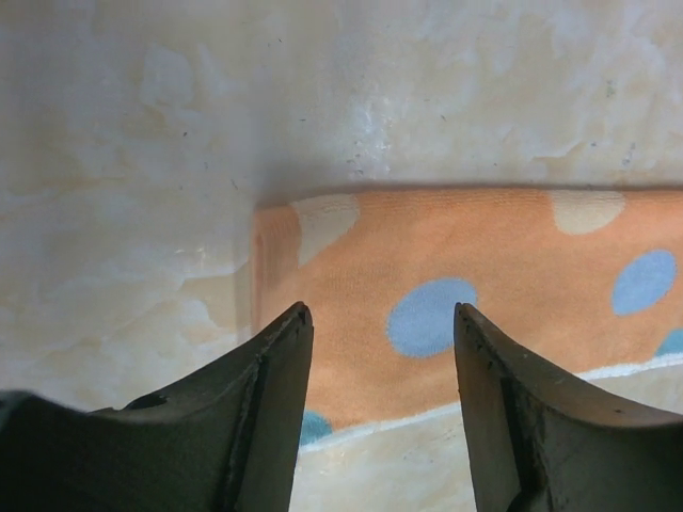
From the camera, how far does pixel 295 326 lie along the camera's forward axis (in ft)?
0.403

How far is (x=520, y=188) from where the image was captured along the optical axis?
196mm

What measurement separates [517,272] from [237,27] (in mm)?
156

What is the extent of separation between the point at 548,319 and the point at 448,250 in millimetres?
84

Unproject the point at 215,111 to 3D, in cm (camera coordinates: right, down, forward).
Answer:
(-3.9, -4.5, 14.7)

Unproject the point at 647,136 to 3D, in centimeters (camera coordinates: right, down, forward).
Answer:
(14.5, -5.7, 20.5)

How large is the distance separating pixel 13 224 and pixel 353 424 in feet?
0.530

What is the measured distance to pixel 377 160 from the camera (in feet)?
0.559

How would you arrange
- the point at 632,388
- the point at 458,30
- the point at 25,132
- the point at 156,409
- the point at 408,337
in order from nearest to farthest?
the point at 156,409 → the point at 25,132 → the point at 458,30 → the point at 408,337 → the point at 632,388

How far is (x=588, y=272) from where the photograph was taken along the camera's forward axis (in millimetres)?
230

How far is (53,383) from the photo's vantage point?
173 millimetres

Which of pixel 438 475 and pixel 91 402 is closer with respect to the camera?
pixel 91 402

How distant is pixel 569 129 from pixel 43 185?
194 millimetres

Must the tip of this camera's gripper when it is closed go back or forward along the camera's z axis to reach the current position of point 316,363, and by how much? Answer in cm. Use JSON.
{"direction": "forward", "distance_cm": 5.1}

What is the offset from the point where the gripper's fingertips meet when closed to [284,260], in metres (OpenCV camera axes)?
(-0.034, -0.018, 0.024)

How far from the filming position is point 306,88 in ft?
0.496

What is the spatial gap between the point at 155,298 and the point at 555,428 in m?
0.145

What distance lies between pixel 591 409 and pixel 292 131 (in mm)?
124

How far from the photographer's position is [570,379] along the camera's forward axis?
85 millimetres

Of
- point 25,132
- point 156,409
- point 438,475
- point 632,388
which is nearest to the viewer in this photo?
point 156,409

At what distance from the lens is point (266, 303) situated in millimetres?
179

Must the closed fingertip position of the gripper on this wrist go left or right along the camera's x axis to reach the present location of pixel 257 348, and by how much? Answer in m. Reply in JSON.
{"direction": "left", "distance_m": 0.032}

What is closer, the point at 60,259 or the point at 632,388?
the point at 60,259

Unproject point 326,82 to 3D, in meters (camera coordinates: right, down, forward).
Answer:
(-0.005, -0.057, 0.152)

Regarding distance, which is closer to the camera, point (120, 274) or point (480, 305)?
point (120, 274)

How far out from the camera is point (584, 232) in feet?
0.705

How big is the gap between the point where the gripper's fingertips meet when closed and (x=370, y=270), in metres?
0.041
